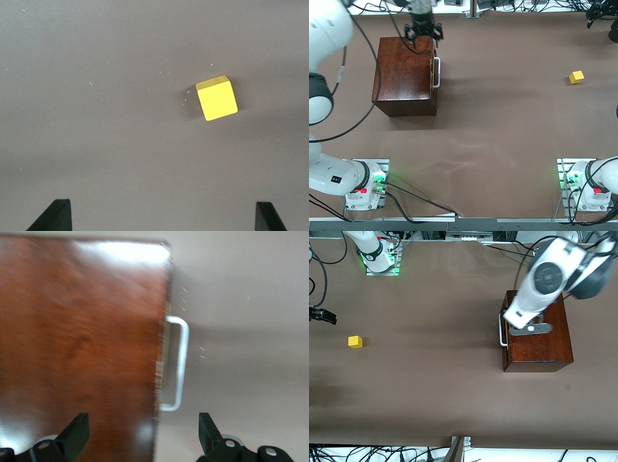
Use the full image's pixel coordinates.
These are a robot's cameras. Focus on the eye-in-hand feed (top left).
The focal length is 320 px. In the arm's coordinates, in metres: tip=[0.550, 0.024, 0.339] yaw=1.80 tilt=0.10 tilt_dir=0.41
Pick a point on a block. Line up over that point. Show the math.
Block: at (216, 99)
Going straight down, the gripper lands at: (173, 87)
Gap right in the picture ≈ 0.062 m
Gap up in the picture ≈ -0.009 m
Picture right, in the arm's axes = (cos(yaw), sin(yaw)) = (cos(1.80), sin(1.80)) = (-0.227, 0.974)
Picture up, in the arm's axes = (-sin(yaw), cos(yaw)) = (-0.974, -0.227)
Move = gap right × picture right + gap up × picture up = 0.062 × (-0.227, 0.974) + (-0.009) × (-0.974, -0.227) = (-0.005, 0.062) m
Goal = tip + move = (0.550, 0.024) + (-0.005, 0.062) = (0.545, 0.086) m
Length of the move = √((-0.005)² + 0.062²) = 0.062 m
Lined up before the move (within 0.02 m)? 0.062 ≥ 0.02, so no
